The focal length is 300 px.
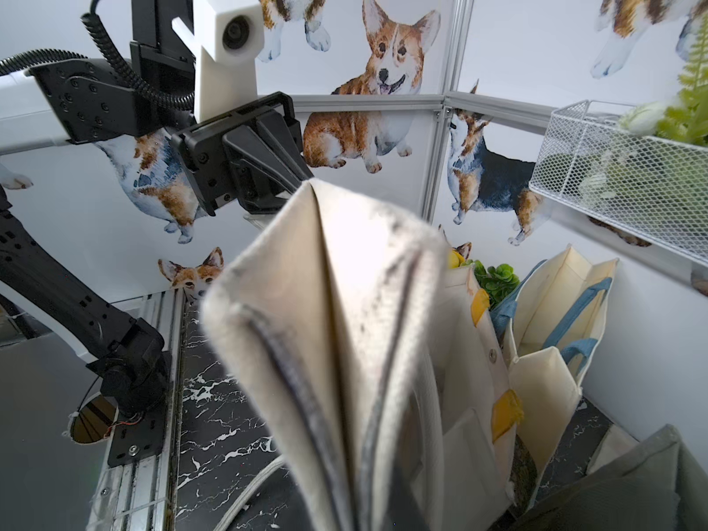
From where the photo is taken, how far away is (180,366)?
1.953 ft

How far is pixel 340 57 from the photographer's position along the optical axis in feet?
2.101

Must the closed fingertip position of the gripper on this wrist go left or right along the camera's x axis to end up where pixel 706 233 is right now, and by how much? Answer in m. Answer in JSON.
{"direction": "right", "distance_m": 0.380}

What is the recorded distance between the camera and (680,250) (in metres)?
0.331

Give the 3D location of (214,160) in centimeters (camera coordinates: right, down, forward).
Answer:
(-10.1, -7.1, 21.7)

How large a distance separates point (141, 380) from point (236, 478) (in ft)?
0.674

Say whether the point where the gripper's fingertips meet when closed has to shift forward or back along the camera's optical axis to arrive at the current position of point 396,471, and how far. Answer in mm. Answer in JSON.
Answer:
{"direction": "back", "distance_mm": 26}

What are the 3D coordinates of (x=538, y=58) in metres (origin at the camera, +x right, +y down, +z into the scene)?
(0.352, -0.367, 0.569)

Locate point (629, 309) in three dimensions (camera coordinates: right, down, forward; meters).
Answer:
(0.463, 0.069, 0.495)

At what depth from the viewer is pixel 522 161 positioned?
639 millimetres

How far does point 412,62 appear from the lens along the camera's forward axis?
70.4 cm

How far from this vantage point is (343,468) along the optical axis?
0.218ft

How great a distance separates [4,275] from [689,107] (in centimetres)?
77.5

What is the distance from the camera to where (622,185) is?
38.1cm

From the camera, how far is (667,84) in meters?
0.420

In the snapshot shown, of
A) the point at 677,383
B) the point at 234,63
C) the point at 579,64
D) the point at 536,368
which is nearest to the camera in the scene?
the point at 234,63

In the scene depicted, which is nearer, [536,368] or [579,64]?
[536,368]

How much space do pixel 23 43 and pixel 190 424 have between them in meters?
0.630

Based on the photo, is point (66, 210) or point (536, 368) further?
point (66, 210)

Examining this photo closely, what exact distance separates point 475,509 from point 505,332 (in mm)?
183

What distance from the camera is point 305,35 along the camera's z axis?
0.601 m

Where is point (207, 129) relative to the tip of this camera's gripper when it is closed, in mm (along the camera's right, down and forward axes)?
(-108, -140, 116)

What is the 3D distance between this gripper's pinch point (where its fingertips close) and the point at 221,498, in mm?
447

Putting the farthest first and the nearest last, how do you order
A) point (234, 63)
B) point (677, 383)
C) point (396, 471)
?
point (677, 383), point (234, 63), point (396, 471)

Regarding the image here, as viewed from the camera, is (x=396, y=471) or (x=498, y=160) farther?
(x=498, y=160)

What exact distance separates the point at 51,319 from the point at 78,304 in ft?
0.103

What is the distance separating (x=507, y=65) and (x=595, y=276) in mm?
443
